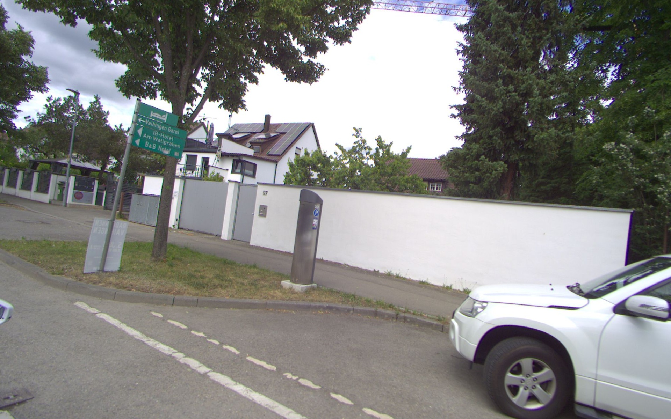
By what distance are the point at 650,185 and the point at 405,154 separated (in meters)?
15.8

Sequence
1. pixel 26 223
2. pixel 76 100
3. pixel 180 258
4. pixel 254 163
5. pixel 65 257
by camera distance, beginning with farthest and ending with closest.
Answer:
pixel 254 163 → pixel 76 100 → pixel 26 223 → pixel 180 258 → pixel 65 257

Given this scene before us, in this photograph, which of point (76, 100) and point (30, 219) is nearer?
point (30, 219)

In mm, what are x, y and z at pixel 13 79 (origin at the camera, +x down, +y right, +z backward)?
(-6763, -16362, -17425)

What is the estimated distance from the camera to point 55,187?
20167 mm

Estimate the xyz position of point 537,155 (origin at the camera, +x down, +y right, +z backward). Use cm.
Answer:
(-161, 529, -909)

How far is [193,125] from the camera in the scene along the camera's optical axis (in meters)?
6.88

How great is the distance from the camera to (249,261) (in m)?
9.14

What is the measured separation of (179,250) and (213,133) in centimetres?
2585

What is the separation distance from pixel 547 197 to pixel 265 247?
503 inches

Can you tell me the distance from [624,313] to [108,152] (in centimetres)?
2273

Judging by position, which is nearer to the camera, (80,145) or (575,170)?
(575,170)

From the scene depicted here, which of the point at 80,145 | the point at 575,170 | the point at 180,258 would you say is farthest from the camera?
the point at 80,145

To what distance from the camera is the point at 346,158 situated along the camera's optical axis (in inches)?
970

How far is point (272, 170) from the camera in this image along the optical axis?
32.2 m

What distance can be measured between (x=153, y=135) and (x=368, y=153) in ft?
63.0

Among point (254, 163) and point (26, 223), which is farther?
point (254, 163)

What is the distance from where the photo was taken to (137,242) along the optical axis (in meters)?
9.57

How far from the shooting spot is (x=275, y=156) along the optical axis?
110 ft

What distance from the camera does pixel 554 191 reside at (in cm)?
1607

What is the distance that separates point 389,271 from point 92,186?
60.8ft

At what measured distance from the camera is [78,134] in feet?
61.1

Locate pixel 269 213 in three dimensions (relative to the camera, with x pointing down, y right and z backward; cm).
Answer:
(-19, -240, -1228)
